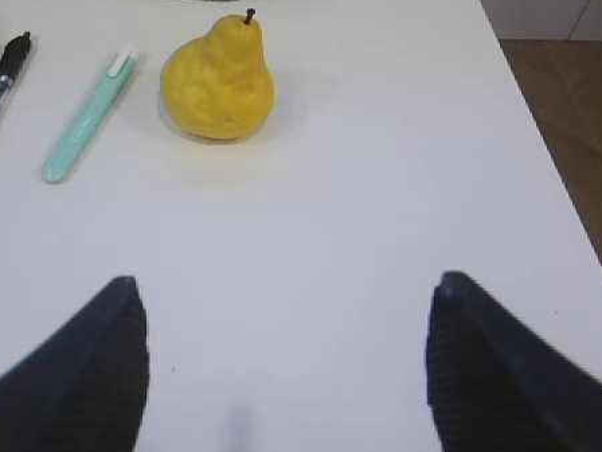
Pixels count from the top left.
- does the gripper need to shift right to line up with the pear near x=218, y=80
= Nope.
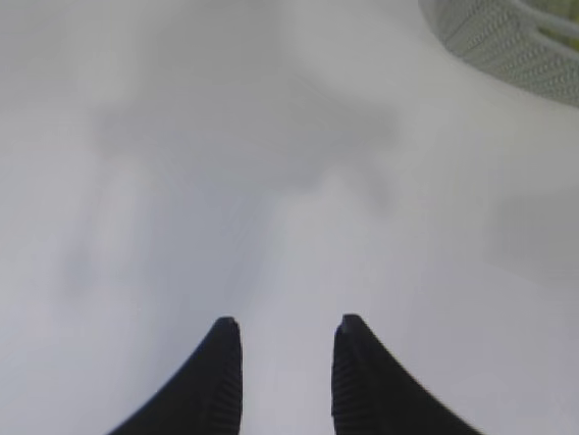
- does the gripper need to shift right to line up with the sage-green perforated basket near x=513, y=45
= Yep.
